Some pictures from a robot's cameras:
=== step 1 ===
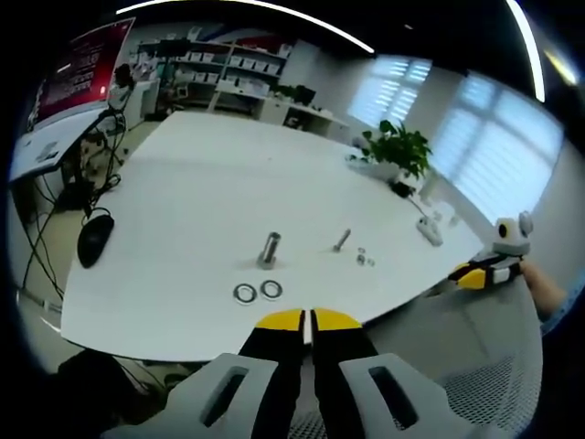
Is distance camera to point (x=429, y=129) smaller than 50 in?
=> no
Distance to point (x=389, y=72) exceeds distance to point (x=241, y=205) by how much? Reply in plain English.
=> 88.6 in more distance.
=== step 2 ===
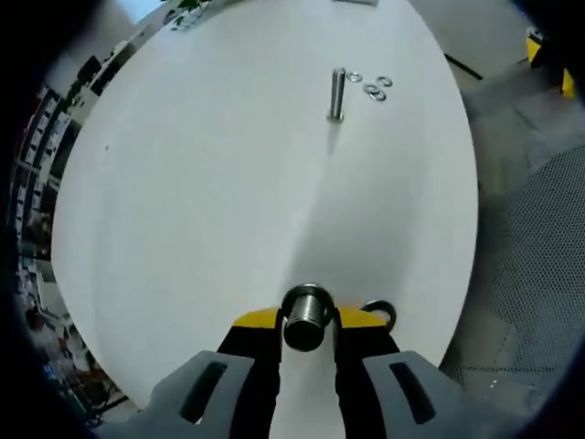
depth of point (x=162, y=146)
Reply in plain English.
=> Maybe 7.4 in.
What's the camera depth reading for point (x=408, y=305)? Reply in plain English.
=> 5.5 in from the camera.
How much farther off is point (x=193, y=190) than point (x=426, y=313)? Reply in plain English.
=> About 1.3 in further away.
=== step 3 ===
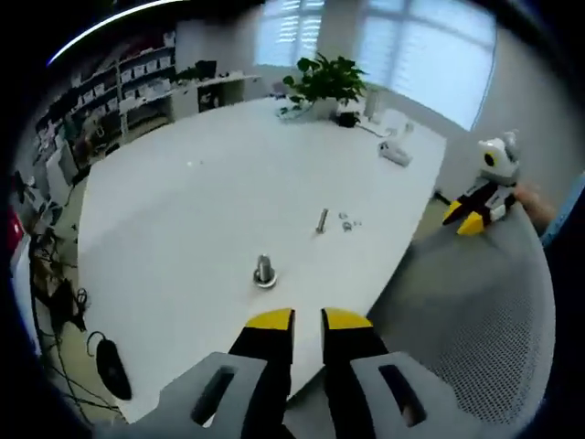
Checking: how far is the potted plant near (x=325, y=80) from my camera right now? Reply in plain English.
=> That's 29.0 in.
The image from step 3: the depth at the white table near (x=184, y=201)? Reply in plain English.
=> Close to 16.0 in.
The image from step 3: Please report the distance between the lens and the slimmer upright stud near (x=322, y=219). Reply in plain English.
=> That's 14.6 in.
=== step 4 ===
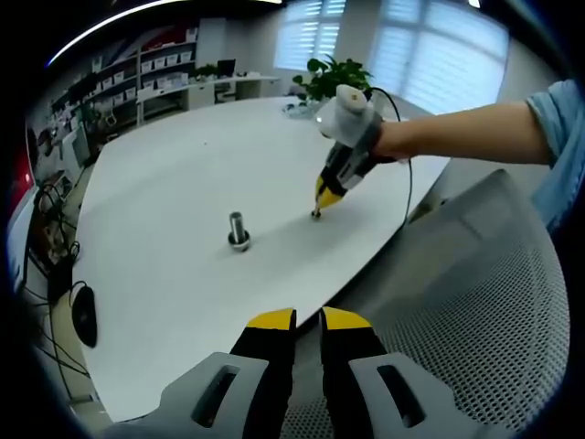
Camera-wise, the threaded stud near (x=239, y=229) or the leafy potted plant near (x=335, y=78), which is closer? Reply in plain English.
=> The threaded stud is nearer.
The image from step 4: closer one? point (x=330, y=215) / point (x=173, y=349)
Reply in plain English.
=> I'd say point (x=173, y=349).
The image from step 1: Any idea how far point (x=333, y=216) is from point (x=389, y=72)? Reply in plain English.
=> 156.4 in
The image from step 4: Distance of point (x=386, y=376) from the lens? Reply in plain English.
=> I'd estimate 1.9 in.
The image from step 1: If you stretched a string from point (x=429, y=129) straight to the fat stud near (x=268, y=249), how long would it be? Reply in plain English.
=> Around 115.4 in, point to point.
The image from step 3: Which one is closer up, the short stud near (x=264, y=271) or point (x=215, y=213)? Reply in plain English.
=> That would be the short stud near (x=264, y=271).
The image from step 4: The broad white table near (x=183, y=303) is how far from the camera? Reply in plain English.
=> The broad white table near (x=183, y=303) sits about 8.9 in away.
